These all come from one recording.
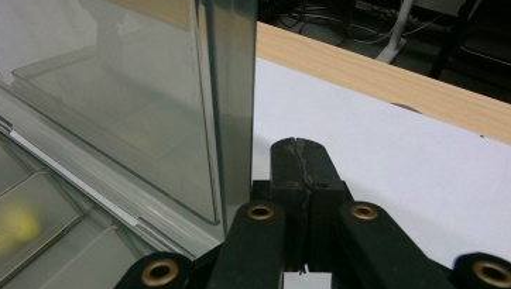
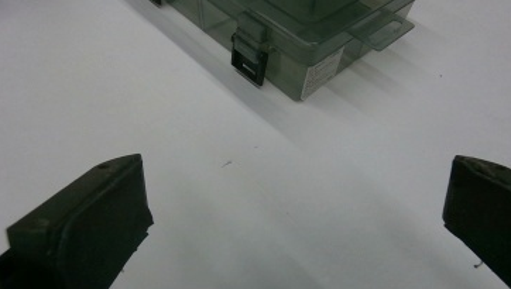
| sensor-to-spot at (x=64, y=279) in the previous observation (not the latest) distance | 0.112 metres |
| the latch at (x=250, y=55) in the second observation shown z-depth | 0.183 metres |
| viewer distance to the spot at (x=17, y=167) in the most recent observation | 0.161 metres |
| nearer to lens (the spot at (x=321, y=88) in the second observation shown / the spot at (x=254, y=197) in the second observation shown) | the spot at (x=254, y=197) in the second observation shown |
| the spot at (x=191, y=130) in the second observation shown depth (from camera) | 0.179 metres |
